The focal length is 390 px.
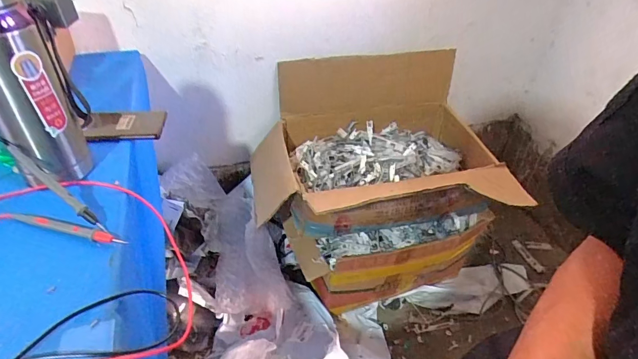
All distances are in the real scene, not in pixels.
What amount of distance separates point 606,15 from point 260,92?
84.8cm

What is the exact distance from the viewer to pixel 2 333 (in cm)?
33.8

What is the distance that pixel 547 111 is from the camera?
4.162ft

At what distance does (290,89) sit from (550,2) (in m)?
0.762

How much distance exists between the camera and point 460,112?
1158mm

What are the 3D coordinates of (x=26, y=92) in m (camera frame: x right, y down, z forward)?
(-0.310, -0.092, 0.416)

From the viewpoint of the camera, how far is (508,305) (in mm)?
1048

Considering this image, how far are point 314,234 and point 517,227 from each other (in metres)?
0.732

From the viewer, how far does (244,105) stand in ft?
3.286

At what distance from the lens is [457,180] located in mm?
803

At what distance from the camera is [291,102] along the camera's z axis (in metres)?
1.017

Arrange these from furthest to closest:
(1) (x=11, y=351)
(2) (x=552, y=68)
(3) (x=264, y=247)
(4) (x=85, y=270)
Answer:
(2) (x=552, y=68) → (3) (x=264, y=247) → (4) (x=85, y=270) → (1) (x=11, y=351)

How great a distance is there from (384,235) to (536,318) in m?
0.631

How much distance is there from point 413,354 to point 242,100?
0.762m

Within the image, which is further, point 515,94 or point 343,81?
point 515,94

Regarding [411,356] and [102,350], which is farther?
[411,356]

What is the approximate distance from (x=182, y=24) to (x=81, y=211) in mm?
559

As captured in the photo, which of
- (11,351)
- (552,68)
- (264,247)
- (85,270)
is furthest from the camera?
(552,68)

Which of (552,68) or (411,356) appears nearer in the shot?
(411,356)

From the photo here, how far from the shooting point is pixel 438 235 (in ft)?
3.187

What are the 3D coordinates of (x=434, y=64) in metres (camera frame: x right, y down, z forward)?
(0.296, -0.294, 1.006)

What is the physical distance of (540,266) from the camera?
117.8 cm

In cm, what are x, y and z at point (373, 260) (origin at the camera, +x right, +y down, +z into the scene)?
(12.2, 18.2, 88.6)
